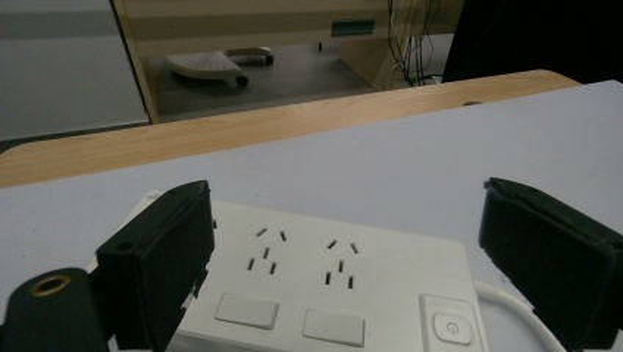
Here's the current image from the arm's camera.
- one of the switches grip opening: 0.012 m
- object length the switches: 0.029 m
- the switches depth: 0.158 m
